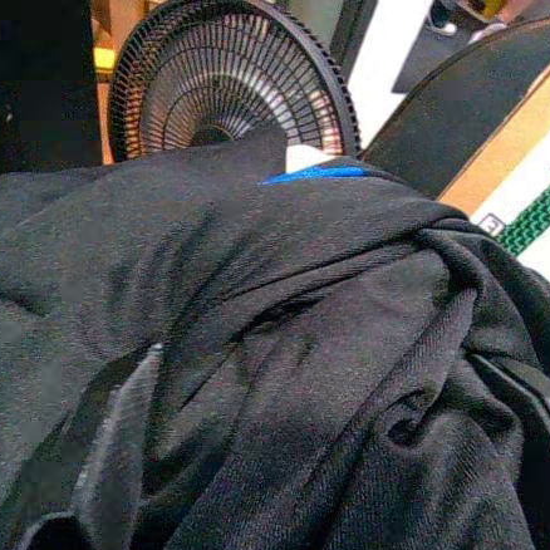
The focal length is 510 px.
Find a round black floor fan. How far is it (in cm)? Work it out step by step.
Pixel: (210, 69)
Edge pixels: (112, 81), (339, 76)
Size in the image = sqrt((339 - 112)**2 + (81 - 76)**2) = 227 px
True size ~ 23.4 cm
Distance from the camera = focal length * true size / size in the image = 510 * 23.4 / 227 = 52.6 cm
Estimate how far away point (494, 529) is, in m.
0.072
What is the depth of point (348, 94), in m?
0.517
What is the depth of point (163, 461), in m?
0.092
